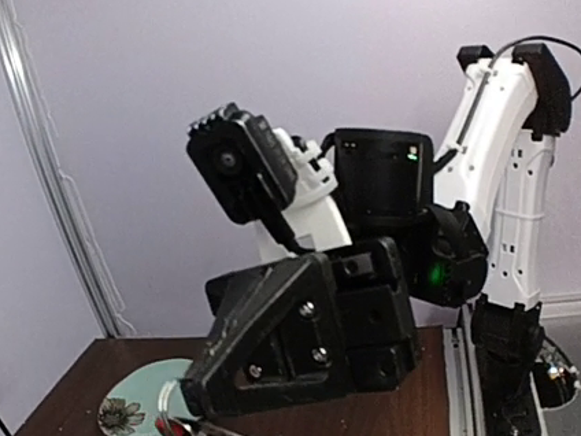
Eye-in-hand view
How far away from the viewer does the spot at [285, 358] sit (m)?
0.197 m
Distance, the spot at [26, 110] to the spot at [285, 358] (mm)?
816 mm
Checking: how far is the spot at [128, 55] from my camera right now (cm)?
72.0 cm
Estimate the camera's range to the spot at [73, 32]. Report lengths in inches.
28.4 in
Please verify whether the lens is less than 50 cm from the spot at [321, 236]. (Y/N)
Y
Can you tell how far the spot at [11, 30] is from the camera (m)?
0.726 m
